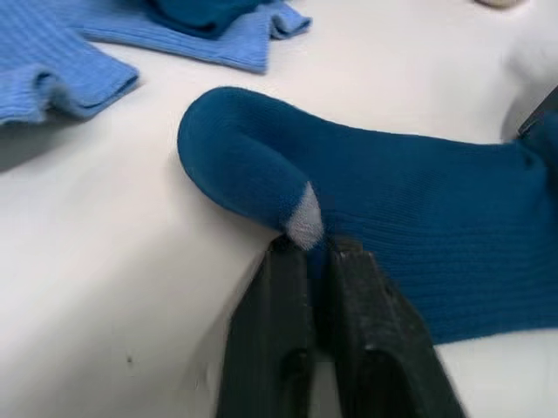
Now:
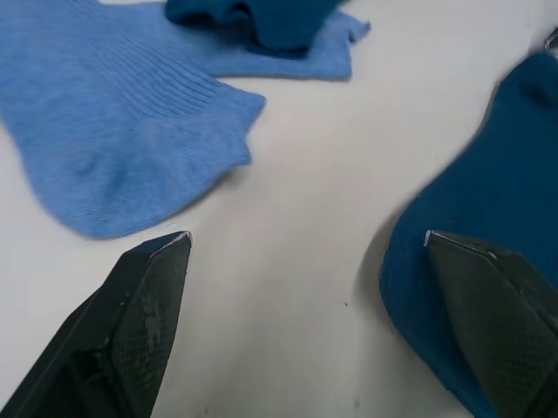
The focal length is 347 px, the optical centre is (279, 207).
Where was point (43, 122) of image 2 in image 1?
out of view
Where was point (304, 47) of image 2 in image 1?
[213, 25]
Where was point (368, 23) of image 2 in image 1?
[309, 19]
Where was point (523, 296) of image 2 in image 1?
on the gripper
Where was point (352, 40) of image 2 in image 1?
[282, 31]
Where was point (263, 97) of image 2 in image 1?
[136, 71]
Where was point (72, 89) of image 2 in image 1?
out of view
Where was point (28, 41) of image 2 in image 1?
out of view
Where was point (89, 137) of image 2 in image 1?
out of view
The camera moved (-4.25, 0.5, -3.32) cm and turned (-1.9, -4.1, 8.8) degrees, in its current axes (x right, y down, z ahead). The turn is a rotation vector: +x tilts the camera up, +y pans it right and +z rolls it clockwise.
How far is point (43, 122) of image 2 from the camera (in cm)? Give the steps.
In image 1: out of view, so can't triangulate
Depth ≈ 13.7 cm
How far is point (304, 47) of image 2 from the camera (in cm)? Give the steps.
In image 1: (213, 25)
Lens distortion: small
Corrected for the turn = (213, 25) rotated by (1.9, 4.1, -8.8) degrees = (209, 23)
Disparity in x = 209 - 304 = -95 px
Pixels from centre = 209 - 279 = -70 px
Depth = (focal length * move right - pixels from centre * move ahead) / disparity = (347 * (-4.25) - (-70) * (-3.32)) / (-95) = (-1474.75 - 232.4) / (-95) = -1707.15 / (-95) = 18.0 cm
